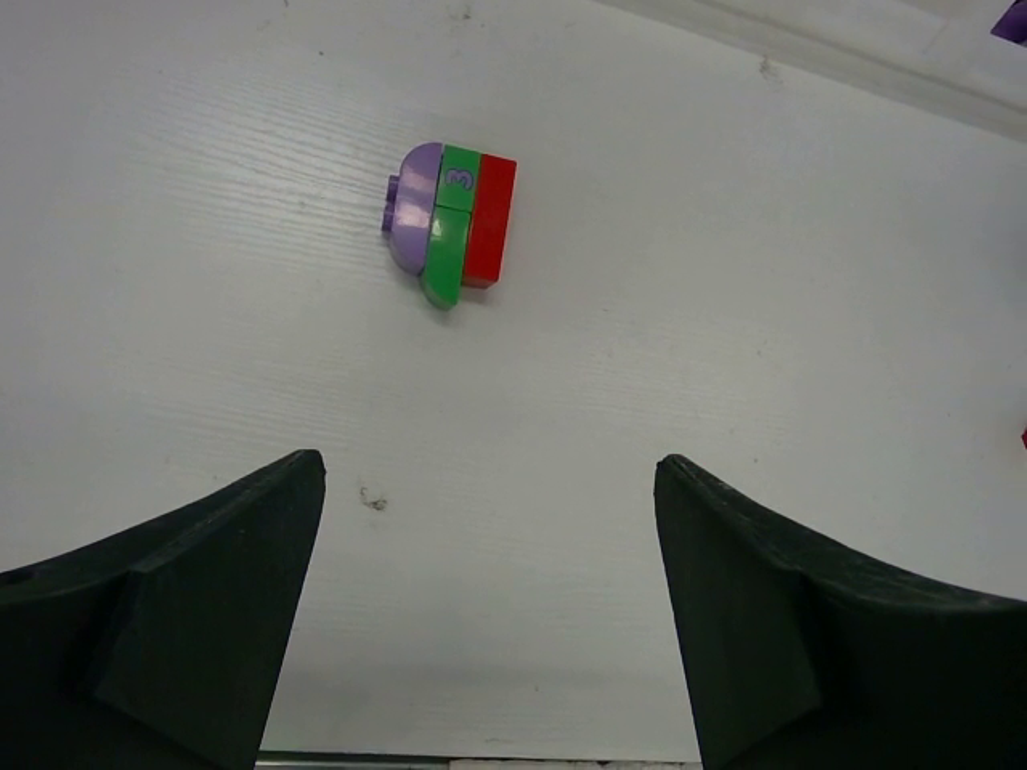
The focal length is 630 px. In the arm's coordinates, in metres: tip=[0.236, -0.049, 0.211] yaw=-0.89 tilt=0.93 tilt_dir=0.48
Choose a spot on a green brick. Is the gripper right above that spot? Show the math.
Green brick: pixel (458, 177)
Going straight down, the gripper lands at: (404, 431)
Offset right in the picture: about 0.022 m
Offset up in the picture: about 0.129 m
Picture right, in the arm's axes = (cos(yaw), sin(yaw)) = (cos(-0.89), sin(-0.89)) = (0.629, -0.777)
Picture up, in the arm's axes = (-sin(yaw), cos(yaw)) = (0.777, 0.629)
Move = offset right * picture right + offset up * picture up = 0.022 * (0.629, -0.777) + 0.129 * (0.777, 0.629) = (0.114, 0.064) m
Goal = tip + move = (0.236, -0.049) + (0.114, 0.064) = (0.350, 0.015) m
Length of the move = sqrt(0.114^2 + 0.064^2) = 0.131 m
Lined up (within 0.02 m)? 0.131 >= 0.02, so no
